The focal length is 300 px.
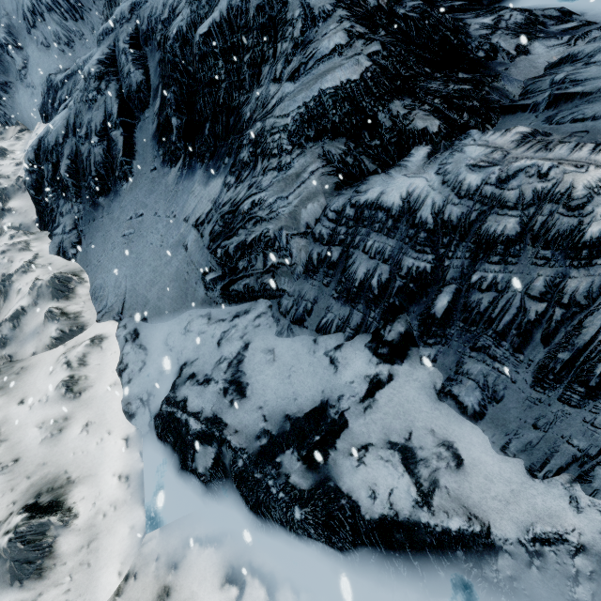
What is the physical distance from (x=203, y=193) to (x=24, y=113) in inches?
753

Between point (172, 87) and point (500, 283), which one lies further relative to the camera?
point (172, 87)

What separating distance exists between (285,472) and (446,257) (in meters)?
2.74

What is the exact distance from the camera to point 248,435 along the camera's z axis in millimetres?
3672

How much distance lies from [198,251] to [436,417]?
4.63 metres

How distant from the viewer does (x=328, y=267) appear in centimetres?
400

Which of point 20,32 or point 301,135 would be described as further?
point 20,32

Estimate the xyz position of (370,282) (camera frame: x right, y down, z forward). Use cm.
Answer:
(83, -22, 356)

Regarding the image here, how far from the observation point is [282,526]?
128 inches

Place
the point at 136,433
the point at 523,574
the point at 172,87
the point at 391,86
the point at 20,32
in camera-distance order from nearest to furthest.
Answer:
the point at 523,574
the point at 391,86
the point at 136,433
the point at 172,87
the point at 20,32

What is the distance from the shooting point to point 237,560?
11.2 feet

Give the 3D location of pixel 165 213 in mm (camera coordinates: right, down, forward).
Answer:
(-2901, -1870, 6469)

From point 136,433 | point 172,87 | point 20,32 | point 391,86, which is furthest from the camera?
point 20,32

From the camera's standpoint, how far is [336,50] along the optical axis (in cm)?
423

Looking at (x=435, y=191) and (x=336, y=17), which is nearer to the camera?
(x=435, y=191)

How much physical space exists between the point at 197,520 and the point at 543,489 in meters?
3.82

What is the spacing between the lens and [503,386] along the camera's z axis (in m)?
2.88

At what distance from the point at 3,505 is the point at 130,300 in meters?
3.50

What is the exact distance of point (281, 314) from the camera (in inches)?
178

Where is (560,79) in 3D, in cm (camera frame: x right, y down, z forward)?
(329, -280, 381)

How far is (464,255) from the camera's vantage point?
3.01 m

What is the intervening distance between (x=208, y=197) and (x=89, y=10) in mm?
18709

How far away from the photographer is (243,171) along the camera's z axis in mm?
5000
